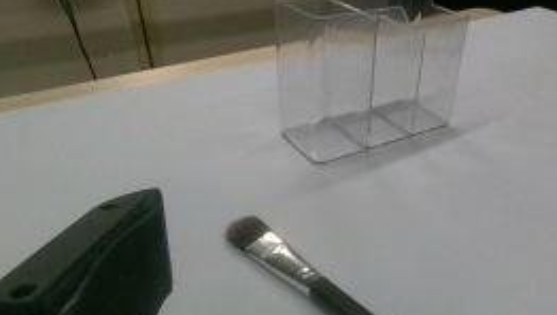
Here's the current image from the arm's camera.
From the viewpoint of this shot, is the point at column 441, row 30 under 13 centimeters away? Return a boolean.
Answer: false
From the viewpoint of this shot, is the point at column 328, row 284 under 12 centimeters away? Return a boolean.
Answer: false
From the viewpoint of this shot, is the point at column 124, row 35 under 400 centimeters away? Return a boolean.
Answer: true
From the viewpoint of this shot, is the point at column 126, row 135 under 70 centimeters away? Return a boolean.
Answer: true
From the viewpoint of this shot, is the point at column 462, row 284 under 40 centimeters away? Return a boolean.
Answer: true
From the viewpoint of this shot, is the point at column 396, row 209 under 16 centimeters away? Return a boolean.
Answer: false
